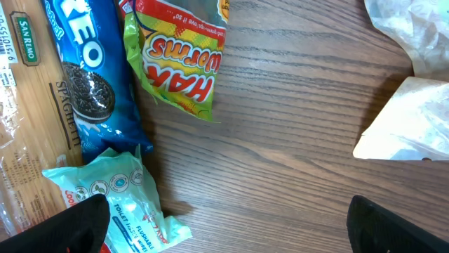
<question>From the camera's view, does the Oreo pack add to the count of things on the gripper's left side?</question>
<answer>yes</answer>
<question>In the camera view, is neither 'the gripper is left of the Oreo pack' nor 'the Oreo pack is right of the gripper' false?</question>
<answer>no</answer>
<question>Say someone nudges the teal packet at x=116, y=176 straight toward the middle of the picture. Would it slide left or right?</question>
<answer>right</answer>
